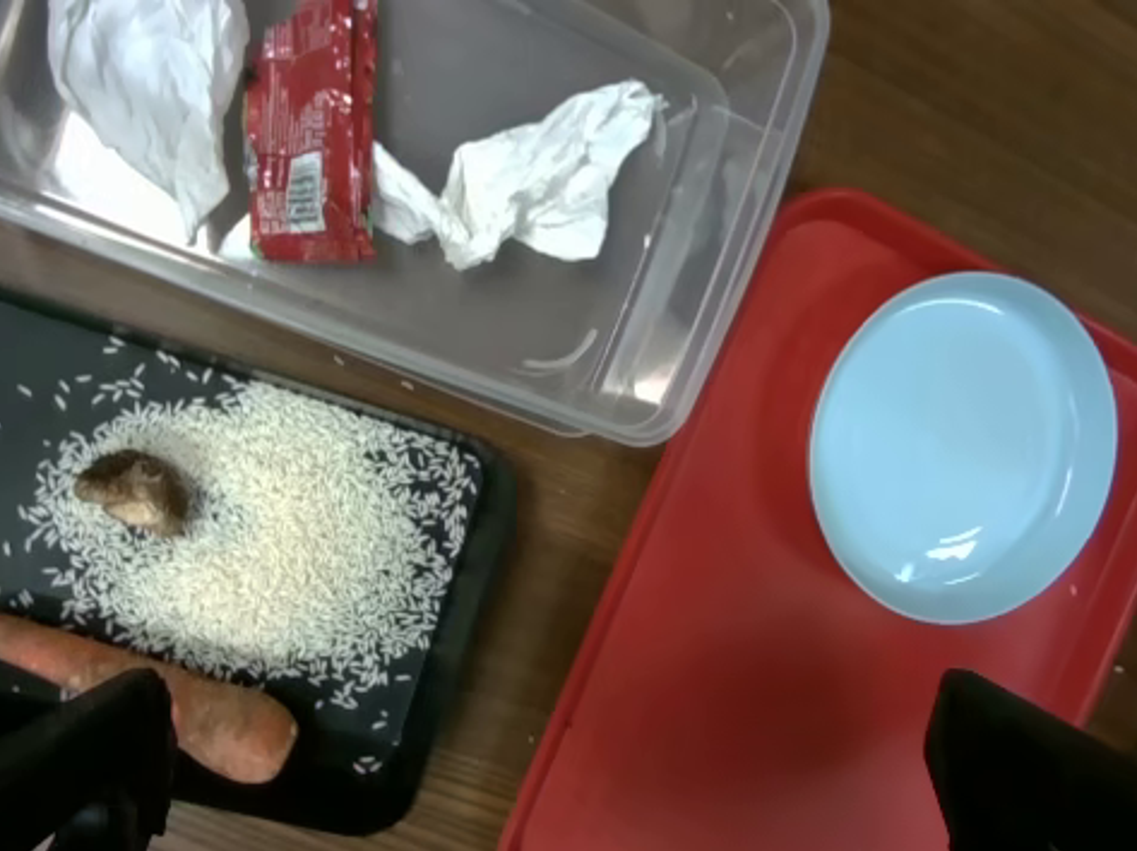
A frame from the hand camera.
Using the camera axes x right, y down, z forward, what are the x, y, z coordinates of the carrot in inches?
[-5.3, 4.9, 13.1]
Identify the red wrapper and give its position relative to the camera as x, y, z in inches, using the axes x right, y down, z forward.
[-4.1, -5.0, 12.8]
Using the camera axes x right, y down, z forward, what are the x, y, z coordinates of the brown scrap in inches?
[-6.8, 0.9, 12.5]
